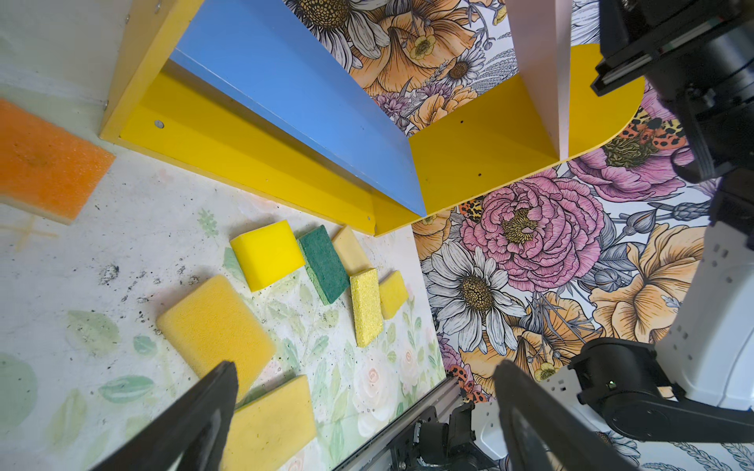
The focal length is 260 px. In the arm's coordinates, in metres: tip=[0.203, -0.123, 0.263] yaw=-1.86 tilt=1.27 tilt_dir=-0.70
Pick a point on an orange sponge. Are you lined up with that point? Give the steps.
Orange sponge: at (53, 165)
Where the gripper would land if lowered straight down: (120, 406)
Error right in the image ~ -0.117 m
Error up in the image ~ 0.154 m
Image right, in the arm's axes = (cos(yaw), sin(yaw)) = (cos(-1.86), sin(-1.86)) = (-0.285, -0.958)
Image up, in the arm's axes = (-sin(yaw), cos(yaw)) = (0.958, -0.285)
Move = error right * image right + error up * image up = -0.117 * (-0.285, -0.958) + 0.154 * (0.958, -0.285) = (0.181, 0.068) m
New position = tip + move = (0.203, -0.123) + (0.181, 0.068) = (0.384, -0.055) m
Length of the move = sqrt(0.181**2 + 0.068**2) = 0.193 m
Lined up (within 0.02 m)? 0.193 >= 0.02, so no
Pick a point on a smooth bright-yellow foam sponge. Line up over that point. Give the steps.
Smooth bright-yellow foam sponge: at (210, 327)
Where the gripper would land if lowered straight down: (120, 406)
Error right in the image ~ 0.042 m
Error up in the image ~ 0.065 m
Image right, in the arm's axes = (cos(yaw), sin(yaw)) = (cos(-1.86), sin(-1.86)) = (-0.285, -0.958)
Image up, in the arm's axes = (-sin(yaw), cos(yaw)) = (0.958, -0.285)
Move = error right * image right + error up * image up = 0.042 * (-0.285, -0.958) + 0.065 * (0.958, -0.285) = (0.050, -0.059) m
New position = tip + move = (0.203, -0.123) + (0.050, -0.059) = (0.253, -0.182) m
Length of the move = sqrt(0.050**2 + (-0.059)**2) = 0.077 m
Lined up before the move (within 0.02 m)? 0.077 >= 0.02, so no
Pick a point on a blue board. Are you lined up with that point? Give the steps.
Blue board: at (247, 46)
Where the gripper would land if lowered straight down: (120, 406)
Error right in the image ~ -0.055 m, after correcting for the viewing angle (in raw pixels, the point is right of the landing spot)
Error up in the image ~ 0.287 m
Image right, in the arm's axes = (cos(yaw), sin(yaw)) = (cos(-1.86), sin(-1.86)) = (-0.285, -0.958)
Image up, in the arm's axes = (-sin(yaw), cos(yaw)) = (0.958, -0.285)
Move = error right * image right + error up * image up = -0.055 * (-0.285, -0.958) + 0.287 * (0.958, -0.285) = (0.291, -0.029) m
New position = tip + move = (0.203, -0.123) + (0.291, -0.029) = (0.494, -0.152) m
Length of the move = sqrt(0.291**2 + (-0.029)**2) = 0.292 m
Lined up (within 0.02 m)? 0.292 >= 0.02, so no
